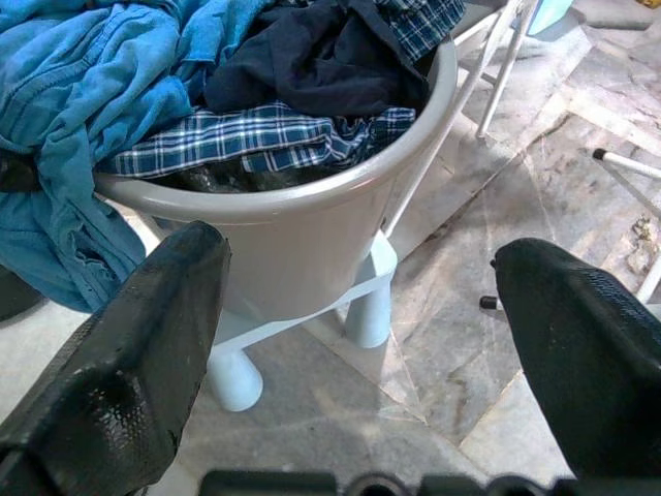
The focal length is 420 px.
When pixel (44, 88) and pixel (580, 197) are compared by distance to the camera, the closer is pixel (44, 88).
In this photo, of pixel (607, 124) and pixel (270, 198), the more distant one is pixel (607, 124).
The camera sees pixel (604, 72) at a depth of 49.9 inches.
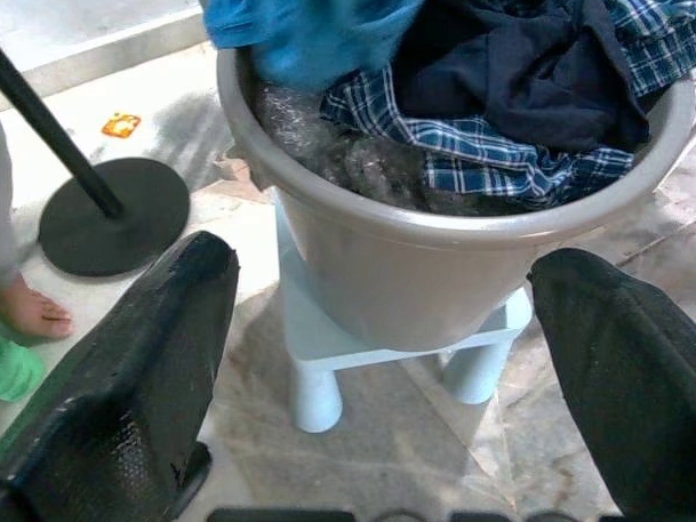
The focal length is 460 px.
When pixel (100, 256) and pixel (583, 480) are compared by distance to the camera, the closer is pixel (583, 480).
In this photo, of pixel (687, 168) and pixel (370, 329), the more distant one is pixel (687, 168).
The camera sees pixel (477, 178) at a depth of 10.0 inches.
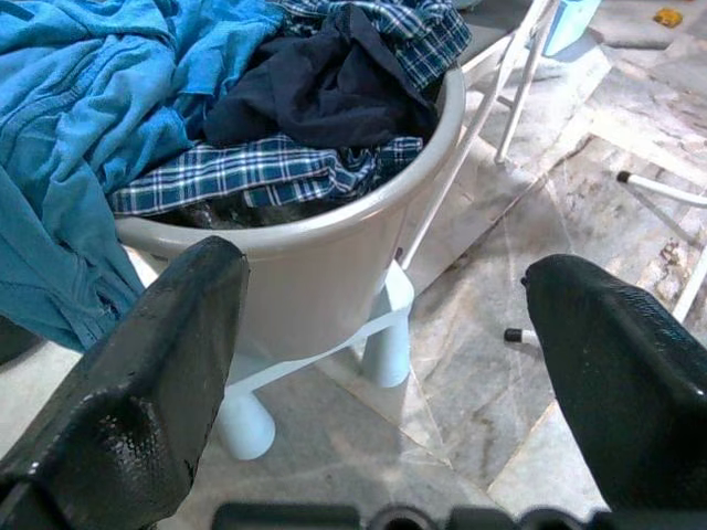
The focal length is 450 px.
When pixel (197, 181) and pixel (688, 293) are compared by distance to the camera, the closer is pixel (197, 181).
In this photo, of pixel (582, 119) and pixel (362, 455), the more distant one is pixel (582, 119).
The camera sees pixel (60, 199) at a depth of 9.6 inches.
